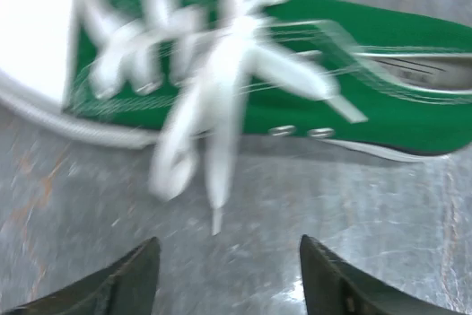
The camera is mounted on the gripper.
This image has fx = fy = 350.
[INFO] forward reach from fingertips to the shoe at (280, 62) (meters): 0.040
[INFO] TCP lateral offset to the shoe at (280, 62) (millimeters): right: 19
